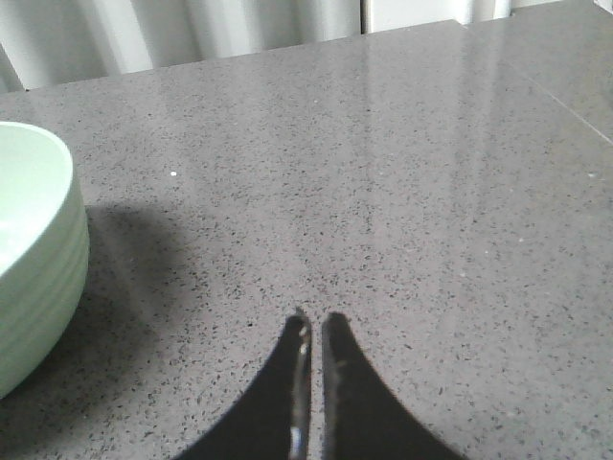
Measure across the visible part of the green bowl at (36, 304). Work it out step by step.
True size ≈ 12.5 cm
Edges: (44, 129), (44, 356)
Size in pixels = 356 - 129 = 227 px
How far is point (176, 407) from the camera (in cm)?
23.5
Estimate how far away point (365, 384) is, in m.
0.080
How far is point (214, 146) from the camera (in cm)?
43.0
